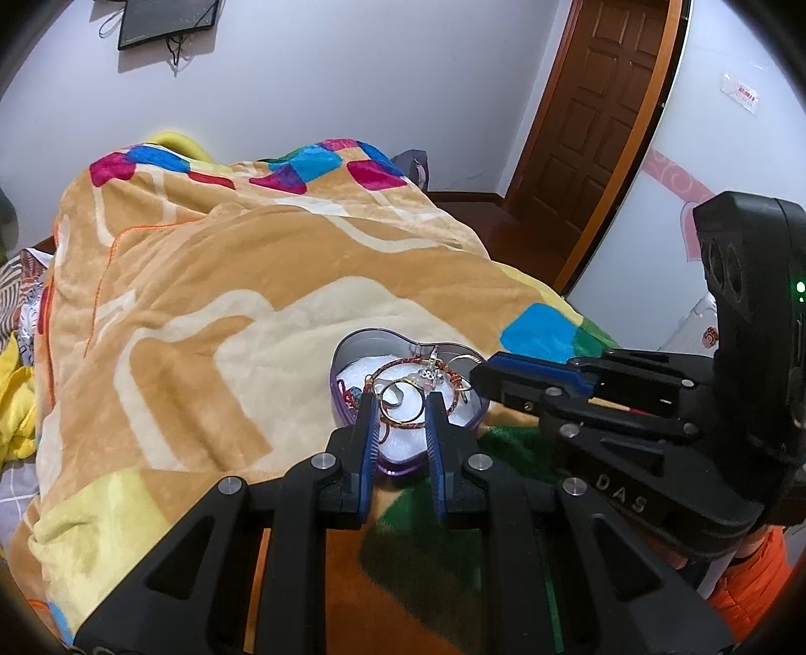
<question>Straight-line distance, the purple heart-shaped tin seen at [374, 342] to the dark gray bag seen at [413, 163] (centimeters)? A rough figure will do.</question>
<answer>135</answer>
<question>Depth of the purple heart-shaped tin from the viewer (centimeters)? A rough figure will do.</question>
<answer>21</answer>
